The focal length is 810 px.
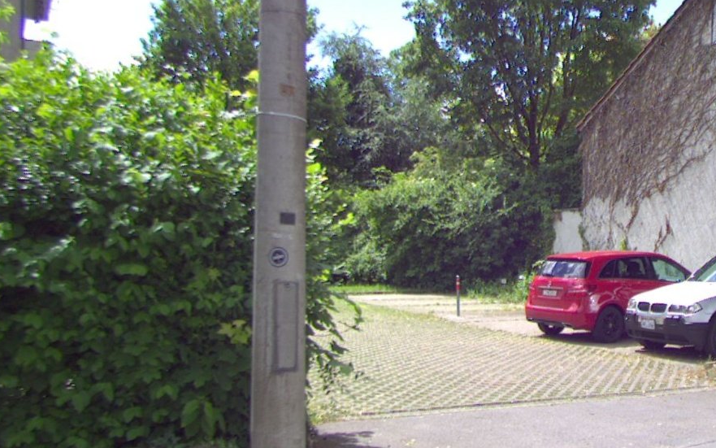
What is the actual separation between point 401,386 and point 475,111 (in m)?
23.7

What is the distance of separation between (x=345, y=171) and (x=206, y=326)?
116 ft

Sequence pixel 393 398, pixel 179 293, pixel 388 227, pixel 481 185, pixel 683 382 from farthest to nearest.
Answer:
pixel 388 227 > pixel 481 185 > pixel 683 382 > pixel 393 398 > pixel 179 293

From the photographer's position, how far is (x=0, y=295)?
4.90 m

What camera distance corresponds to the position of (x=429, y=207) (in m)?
27.6

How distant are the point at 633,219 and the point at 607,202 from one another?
1.33 m

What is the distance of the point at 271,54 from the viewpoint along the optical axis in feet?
13.6

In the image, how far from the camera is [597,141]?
23701 mm

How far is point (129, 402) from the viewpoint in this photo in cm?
491

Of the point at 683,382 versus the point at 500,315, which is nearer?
the point at 683,382

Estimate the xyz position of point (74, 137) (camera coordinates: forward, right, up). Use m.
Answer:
(4.96, -1.54, 0.46)

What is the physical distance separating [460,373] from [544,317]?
4921 millimetres

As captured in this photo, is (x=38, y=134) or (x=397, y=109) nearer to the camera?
(x=38, y=134)

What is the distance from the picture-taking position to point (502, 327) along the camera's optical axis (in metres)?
15.1

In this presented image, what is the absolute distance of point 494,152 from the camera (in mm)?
31747

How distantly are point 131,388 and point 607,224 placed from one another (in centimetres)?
2023

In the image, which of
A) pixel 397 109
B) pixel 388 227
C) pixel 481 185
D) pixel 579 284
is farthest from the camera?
pixel 397 109

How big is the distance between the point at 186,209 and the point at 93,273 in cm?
60

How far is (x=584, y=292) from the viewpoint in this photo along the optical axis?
13.2 meters

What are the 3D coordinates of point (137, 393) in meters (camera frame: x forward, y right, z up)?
(4.88, -1.22, -0.93)

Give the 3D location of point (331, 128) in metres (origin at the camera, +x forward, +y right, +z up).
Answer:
(37.56, -0.99, 4.09)

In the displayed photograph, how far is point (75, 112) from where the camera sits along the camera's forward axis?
4.81 metres

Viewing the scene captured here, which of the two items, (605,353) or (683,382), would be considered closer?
(683,382)
